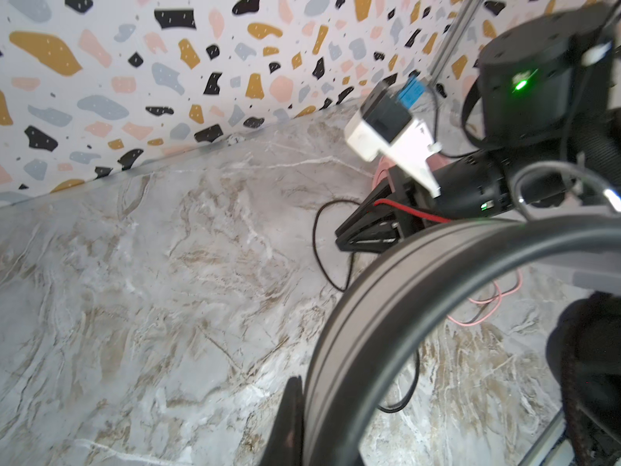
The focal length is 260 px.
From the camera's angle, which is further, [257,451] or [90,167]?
[90,167]

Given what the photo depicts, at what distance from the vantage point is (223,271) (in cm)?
43.5

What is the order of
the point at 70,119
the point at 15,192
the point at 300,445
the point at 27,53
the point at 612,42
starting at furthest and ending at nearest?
the point at 15,192 → the point at 70,119 → the point at 27,53 → the point at 612,42 → the point at 300,445

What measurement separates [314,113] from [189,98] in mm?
286

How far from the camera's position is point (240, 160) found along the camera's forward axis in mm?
538

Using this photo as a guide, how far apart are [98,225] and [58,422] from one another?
26.1cm

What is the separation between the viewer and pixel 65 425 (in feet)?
1.056

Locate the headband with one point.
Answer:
(350,322)

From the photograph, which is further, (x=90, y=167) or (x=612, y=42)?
(x=90, y=167)

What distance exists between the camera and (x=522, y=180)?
206 millimetres

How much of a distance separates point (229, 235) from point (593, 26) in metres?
0.451

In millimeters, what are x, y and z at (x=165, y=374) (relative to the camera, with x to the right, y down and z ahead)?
(-203, 186, 361)

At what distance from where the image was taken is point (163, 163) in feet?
1.694

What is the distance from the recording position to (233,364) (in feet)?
1.244

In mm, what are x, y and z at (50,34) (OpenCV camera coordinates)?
(-308, -220, 327)

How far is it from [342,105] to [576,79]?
1.839ft

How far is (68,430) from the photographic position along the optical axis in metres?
0.321

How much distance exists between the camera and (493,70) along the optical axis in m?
0.175
